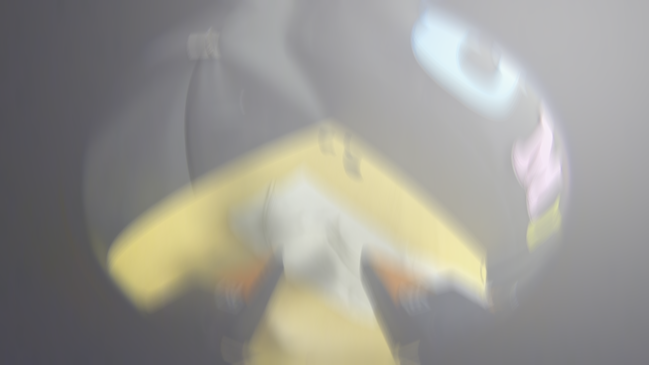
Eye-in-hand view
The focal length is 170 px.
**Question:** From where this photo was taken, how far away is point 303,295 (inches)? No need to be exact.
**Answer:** 6 inches.

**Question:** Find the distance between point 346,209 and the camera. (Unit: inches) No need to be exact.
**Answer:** 11 inches.

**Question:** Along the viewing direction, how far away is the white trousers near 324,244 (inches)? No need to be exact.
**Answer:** 8 inches.

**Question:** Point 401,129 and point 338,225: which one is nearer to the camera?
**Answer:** Point 338,225.

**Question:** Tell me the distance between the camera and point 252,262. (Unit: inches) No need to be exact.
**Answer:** 6 inches.

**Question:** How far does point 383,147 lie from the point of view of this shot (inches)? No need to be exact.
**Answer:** 18 inches.

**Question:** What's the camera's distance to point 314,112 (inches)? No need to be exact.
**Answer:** 20 inches.

